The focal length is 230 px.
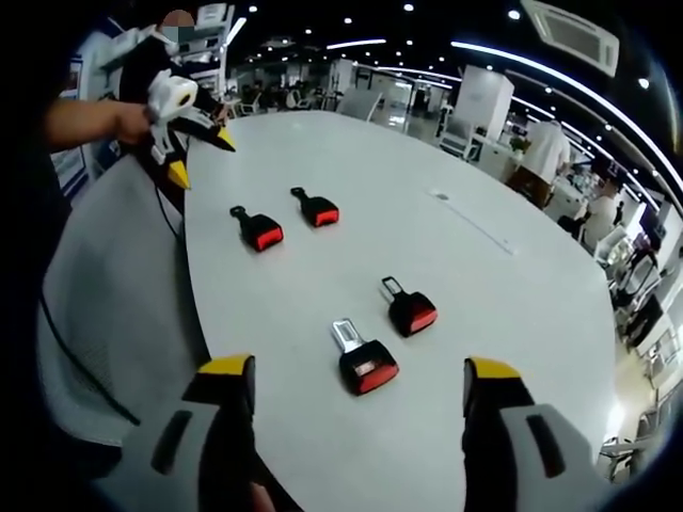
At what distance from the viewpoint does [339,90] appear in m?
4.818

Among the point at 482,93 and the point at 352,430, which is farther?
the point at 482,93

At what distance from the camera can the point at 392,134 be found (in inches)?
43.18

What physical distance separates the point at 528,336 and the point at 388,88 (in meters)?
6.627

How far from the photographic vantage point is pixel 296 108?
4.621 m

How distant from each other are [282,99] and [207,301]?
238.75 inches

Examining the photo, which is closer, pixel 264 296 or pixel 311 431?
pixel 311 431

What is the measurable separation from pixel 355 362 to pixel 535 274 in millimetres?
453

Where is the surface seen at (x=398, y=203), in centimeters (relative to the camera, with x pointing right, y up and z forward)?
(11.1, 13.0, 48.7)

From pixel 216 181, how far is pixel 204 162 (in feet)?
0.684

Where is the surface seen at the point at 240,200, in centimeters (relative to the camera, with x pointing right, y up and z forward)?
(-22.9, 13.0, 42.6)

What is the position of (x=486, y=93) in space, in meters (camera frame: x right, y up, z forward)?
(2.989, 3.669, 3.190)

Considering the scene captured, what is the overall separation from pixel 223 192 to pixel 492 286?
585 millimetres

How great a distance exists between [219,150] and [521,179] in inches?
116.72

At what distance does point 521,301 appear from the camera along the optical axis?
1.039ft

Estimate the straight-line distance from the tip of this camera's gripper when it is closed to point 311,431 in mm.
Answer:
112

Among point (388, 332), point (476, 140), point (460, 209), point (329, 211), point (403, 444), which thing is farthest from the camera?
point (476, 140)

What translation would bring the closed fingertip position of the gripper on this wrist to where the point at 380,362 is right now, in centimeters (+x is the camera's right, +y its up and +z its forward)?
(2.6, -3.6, 7.6)

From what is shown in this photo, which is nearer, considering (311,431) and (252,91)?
(311,431)

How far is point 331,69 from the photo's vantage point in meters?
4.383

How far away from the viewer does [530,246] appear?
46.1cm

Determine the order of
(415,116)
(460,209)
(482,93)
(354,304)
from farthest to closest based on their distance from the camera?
(415,116), (482,93), (460,209), (354,304)

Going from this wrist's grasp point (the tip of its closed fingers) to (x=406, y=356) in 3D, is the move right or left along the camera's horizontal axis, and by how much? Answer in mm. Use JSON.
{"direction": "right", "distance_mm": 61}

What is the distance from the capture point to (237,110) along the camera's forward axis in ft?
12.445

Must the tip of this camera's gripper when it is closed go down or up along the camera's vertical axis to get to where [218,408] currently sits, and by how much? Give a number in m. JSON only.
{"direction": "up", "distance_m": 0.018}

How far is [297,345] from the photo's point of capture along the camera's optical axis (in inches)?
9.07

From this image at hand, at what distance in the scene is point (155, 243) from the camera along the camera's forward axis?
0.256m
